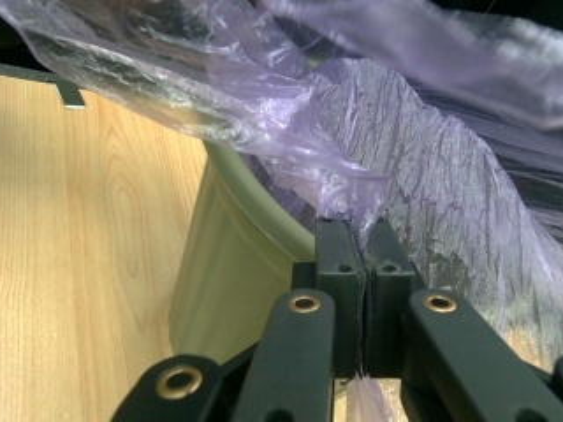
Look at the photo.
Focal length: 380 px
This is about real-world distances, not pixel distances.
How far is the spot at (347, 247) located from the spot at (27, 122)?
=> It comes to 16.7 inches.
does the spot at (347, 247) sit further than 8.1 inches away from the lens
Write 1 for yes and 0 for no.
=> 0
Q: distance between the spot at (474, 380) and the spot at (27, 366)?
=> Around 11.4 inches, point to point.
From this vantage point, how far off is the spot at (27, 122)?
=> 15.8 inches or so.
Depth reading at the spot at (229, 405)?
=> Somewhere near 2.3 inches.
